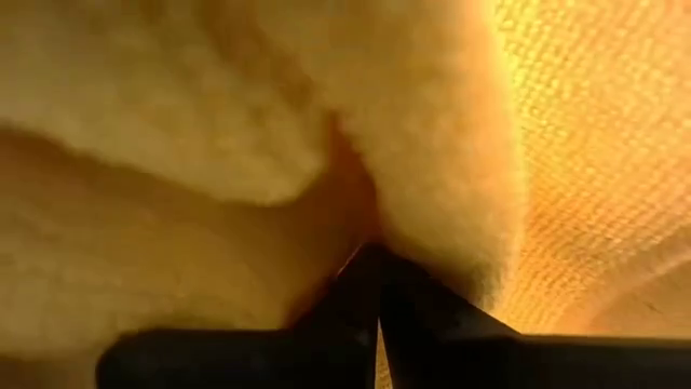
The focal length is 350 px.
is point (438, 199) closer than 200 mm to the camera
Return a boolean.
True
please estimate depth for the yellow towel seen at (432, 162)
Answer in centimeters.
Around 9.2 cm
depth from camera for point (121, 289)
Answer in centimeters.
Around 10.8 cm
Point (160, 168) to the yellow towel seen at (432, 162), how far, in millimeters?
Around 76 mm
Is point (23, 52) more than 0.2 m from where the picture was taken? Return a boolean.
False
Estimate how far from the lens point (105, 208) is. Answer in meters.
Around 0.102 m
